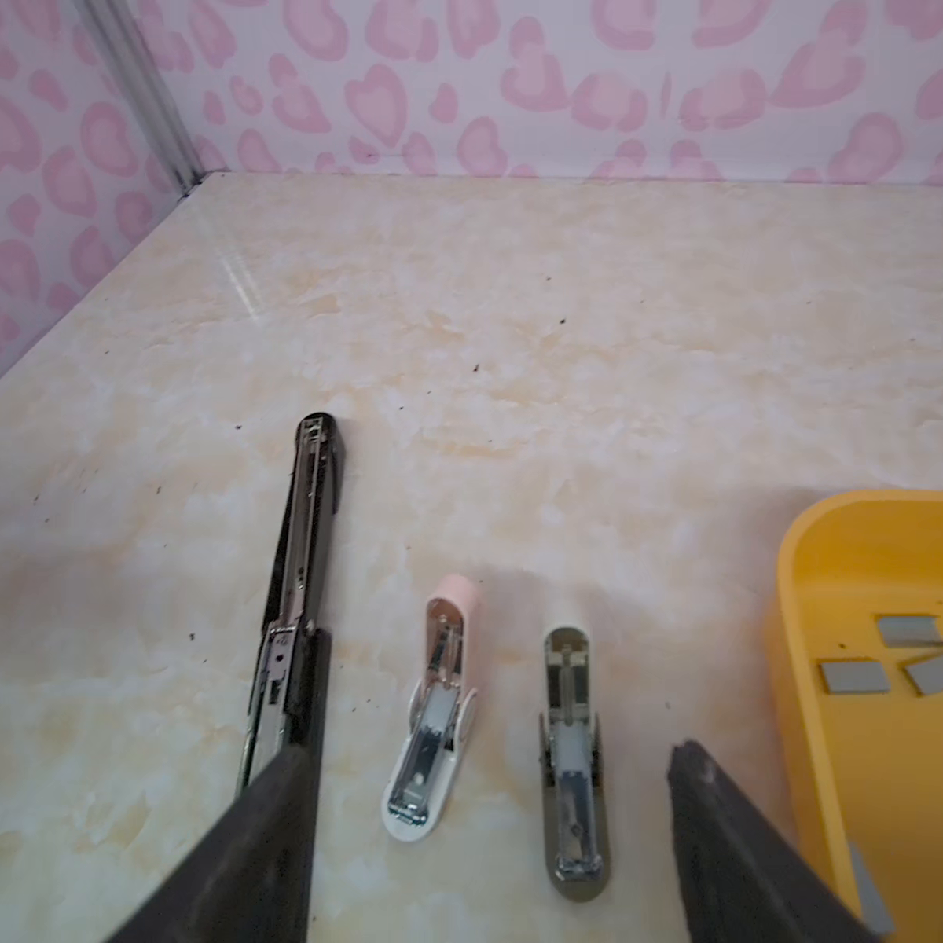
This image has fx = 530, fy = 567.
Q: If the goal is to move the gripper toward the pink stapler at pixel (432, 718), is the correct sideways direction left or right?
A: Left
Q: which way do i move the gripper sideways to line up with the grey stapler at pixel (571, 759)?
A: Right
